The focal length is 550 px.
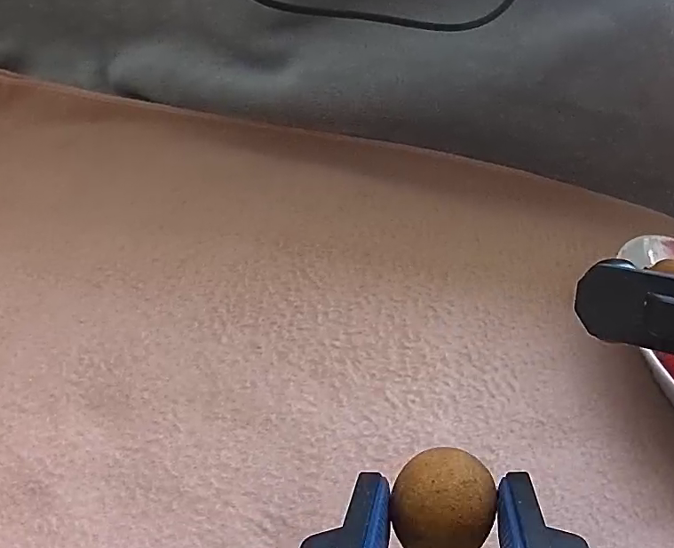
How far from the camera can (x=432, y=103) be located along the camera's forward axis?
0.963ft

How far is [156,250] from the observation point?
0.232 metres

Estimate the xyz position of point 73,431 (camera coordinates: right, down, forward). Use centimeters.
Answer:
(-8.9, 4.7, 16.0)

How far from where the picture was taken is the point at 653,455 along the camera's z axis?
0.647 feet

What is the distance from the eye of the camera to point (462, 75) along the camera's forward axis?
11.11 inches

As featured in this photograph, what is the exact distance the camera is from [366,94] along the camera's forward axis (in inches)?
11.53

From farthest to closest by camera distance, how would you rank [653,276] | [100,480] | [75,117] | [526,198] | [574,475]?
[526,198] > [75,117] > [574,475] > [100,480] > [653,276]

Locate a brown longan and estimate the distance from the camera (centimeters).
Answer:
(444, 506), 10.7 centimeters

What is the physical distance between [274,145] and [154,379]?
0.173 m

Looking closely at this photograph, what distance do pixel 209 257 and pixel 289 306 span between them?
44 mm

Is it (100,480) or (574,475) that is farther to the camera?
(574,475)

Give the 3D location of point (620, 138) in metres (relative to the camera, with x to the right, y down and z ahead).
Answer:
(0.174, -0.091, 0.306)

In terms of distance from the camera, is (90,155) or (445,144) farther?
(445,144)

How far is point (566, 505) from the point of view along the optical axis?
0.172 meters

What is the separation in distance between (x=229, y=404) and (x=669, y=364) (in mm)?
197

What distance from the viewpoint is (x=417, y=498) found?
110 mm

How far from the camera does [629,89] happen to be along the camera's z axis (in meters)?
0.281

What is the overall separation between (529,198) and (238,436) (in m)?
0.238
